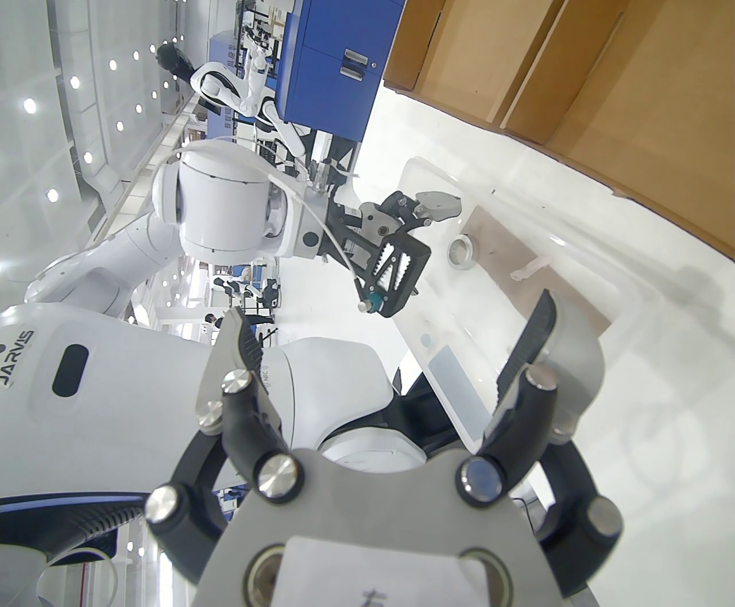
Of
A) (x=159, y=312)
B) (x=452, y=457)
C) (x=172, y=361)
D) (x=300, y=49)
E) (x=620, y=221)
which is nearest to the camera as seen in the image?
(x=452, y=457)

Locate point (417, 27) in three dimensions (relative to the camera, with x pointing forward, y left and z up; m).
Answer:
(0.450, -0.066, 0.437)

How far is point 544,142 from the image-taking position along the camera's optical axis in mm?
288

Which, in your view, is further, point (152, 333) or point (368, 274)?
point (152, 333)

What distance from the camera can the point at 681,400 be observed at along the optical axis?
0.20 metres

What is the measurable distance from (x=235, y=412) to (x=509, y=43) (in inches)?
18.85

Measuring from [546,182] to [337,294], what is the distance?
2.04 m

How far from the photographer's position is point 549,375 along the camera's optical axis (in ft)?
0.26

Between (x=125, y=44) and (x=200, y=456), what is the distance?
21.141 feet

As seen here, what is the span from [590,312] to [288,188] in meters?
0.30

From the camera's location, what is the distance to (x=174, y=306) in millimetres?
4241

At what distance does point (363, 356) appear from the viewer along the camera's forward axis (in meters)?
0.56

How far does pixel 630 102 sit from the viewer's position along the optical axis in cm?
22.6

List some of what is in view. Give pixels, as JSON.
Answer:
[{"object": "ring", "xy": [461, 250]}]

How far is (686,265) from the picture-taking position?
20.0 centimetres

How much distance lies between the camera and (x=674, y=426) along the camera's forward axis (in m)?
0.20

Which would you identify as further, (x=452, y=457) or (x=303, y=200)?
(x=303, y=200)

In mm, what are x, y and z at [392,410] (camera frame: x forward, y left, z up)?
(541, -32, -243)
